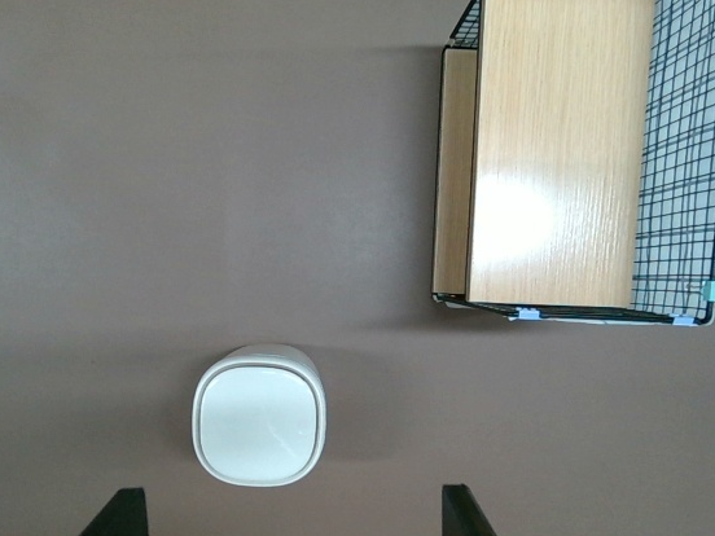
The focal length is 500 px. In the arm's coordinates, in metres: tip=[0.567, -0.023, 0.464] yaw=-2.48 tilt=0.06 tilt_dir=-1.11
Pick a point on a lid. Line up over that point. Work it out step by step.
Lid: at (257, 426)
Going straight down, the gripper lands at: (321, 325)
Gap right in the picture ≈ -0.063 m
Gap up in the picture ≈ -0.085 m
Picture right, in the arm's axes = (cos(yaw), sin(yaw)) = (cos(-2.48), sin(-2.48)) = (-0.789, -0.614)
Picture up, in the arm's axes = (-sin(yaw), cos(yaw)) = (0.614, -0.789)
Move = gap right * picture right + gap up * picture up = -0.063 * (-0.789, -0.614) + (-0.085) * (0.614, -0.789) = (-0.002, 0.106) m
Target = tip + move = (0.567, -0.023) + (-0.002, 0.106) = (0.565, 0.083) m
Length of the move = sqrt((-0.002)^2 + 0.106^2) = 0.106 m
Already lined up (within 0.02 m)? 0.106 >= 0.02, so no
